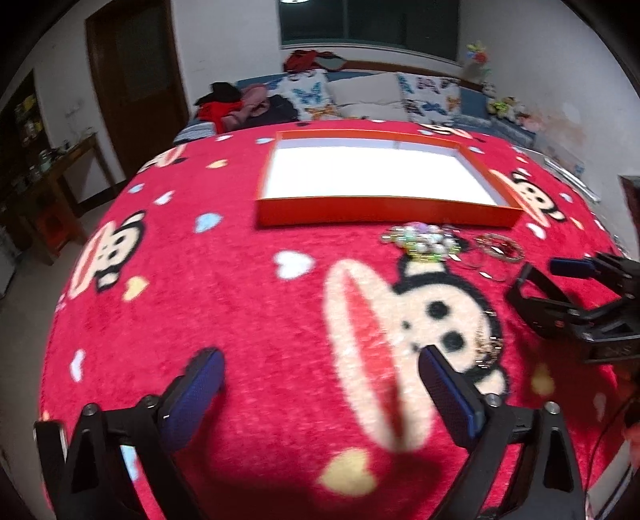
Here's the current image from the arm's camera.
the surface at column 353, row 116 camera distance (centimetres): 143.5
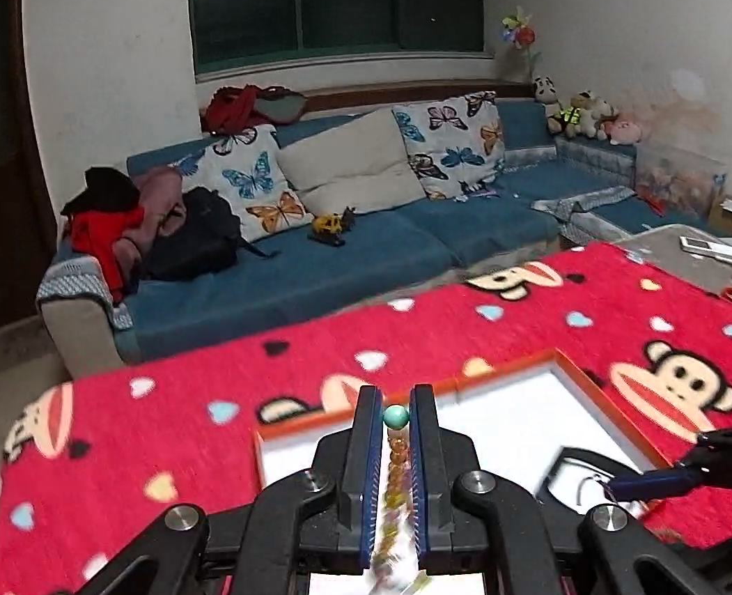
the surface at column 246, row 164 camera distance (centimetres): 160.5
